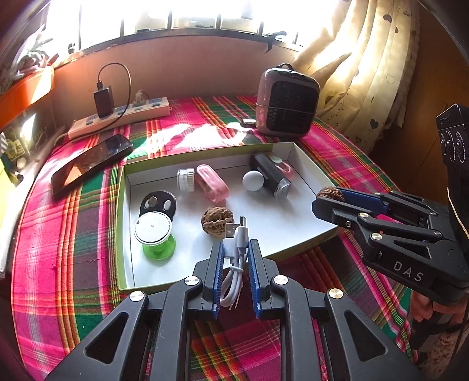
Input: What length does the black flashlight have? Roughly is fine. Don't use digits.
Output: seven centimetres
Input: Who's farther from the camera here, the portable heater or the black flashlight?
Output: the portable heater
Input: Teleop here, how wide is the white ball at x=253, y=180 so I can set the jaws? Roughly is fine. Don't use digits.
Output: three centimetres
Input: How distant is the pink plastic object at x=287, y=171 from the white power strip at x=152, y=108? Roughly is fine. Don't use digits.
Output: thirty-one centimetres
